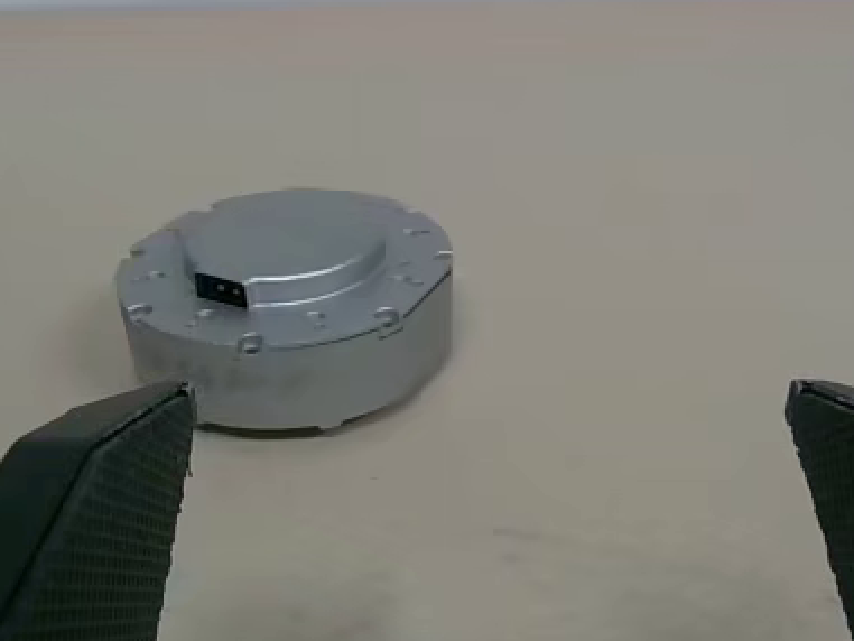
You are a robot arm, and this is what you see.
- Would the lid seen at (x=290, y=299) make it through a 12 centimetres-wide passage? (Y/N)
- Y.
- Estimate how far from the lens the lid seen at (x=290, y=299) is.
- It's about 217 millimetres away.
